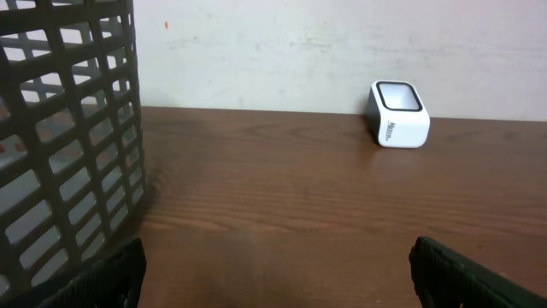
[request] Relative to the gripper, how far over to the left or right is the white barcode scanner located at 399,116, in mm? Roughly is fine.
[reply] right 212 millimetres
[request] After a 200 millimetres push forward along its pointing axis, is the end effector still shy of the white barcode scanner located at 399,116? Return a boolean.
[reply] true
